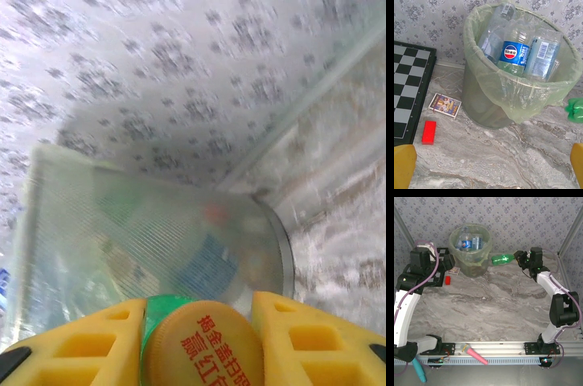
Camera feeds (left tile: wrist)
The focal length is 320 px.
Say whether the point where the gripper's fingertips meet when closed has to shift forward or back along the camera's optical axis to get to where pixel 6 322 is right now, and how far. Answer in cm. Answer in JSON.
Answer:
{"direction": "forward", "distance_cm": 11.6}

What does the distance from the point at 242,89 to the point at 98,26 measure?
0.180m

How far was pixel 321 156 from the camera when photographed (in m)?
0.350

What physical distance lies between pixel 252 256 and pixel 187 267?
0.083 meters

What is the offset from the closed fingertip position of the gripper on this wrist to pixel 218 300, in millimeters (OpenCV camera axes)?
(24, 69, 213)

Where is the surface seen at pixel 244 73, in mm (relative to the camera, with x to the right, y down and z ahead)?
(61, -140, 367)

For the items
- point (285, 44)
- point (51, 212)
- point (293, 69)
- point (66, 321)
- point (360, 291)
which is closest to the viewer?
point (66, 321)

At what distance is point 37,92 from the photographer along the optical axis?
1.146 ft

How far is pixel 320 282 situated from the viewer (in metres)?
0.333

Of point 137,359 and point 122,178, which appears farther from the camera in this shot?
point 122,178

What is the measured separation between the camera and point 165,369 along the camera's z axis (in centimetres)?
7.1

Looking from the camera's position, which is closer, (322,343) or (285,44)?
(322,343)

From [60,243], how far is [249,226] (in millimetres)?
207

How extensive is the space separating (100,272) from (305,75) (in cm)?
32.6

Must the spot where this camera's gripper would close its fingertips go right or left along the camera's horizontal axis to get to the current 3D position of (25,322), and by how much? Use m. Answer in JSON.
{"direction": "left", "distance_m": 0.116}

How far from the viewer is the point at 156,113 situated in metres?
0.404

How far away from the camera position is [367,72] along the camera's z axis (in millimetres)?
311

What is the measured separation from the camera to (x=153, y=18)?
29.6 cm

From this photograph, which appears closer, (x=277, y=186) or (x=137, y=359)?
(x=137, y=359)

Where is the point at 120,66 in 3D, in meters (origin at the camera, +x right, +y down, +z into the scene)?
(-0.078, -0.135, 0.337)

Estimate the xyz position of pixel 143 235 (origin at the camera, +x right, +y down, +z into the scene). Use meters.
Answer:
(-0.044, 0.038, 0.282)

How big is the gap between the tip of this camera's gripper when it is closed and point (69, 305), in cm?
16.4

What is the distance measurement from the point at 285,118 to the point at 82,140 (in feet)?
0.902

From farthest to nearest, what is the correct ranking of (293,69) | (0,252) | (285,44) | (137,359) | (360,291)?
(0,252) > (293,69) > (285,44) > (360,291) > (137,359)

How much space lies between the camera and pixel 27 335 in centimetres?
21.2

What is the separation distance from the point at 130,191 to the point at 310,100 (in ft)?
0.793

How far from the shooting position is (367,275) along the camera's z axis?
287 mm
